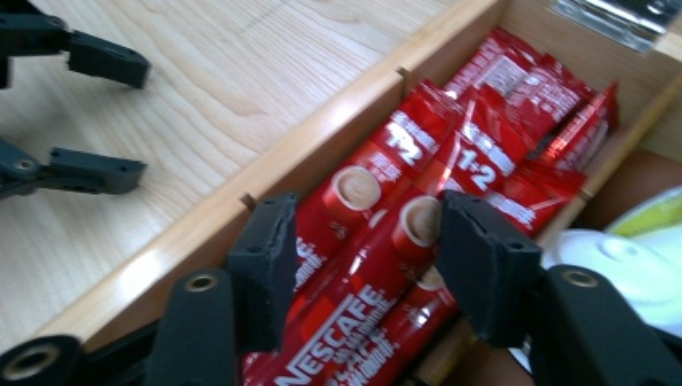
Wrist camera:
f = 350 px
[request] Find the distance between the wooden divider at (563, 213) and the camera. Measure in mm.
[reply] 99
[request] nearer the camera? the spot at pixel (45, 267) or the spot at pixel (549, 21)
[reply] spot at pixel (549, 21)
[request] What distance is the spot at pixel (261, 253) from the camera at in mm?
[reply] 66
[request] Which sits further from the lens, the spot at pixel (658, 90) or the spot at pixel (340, 351)?
[reply] spot at pixel (658, 90)
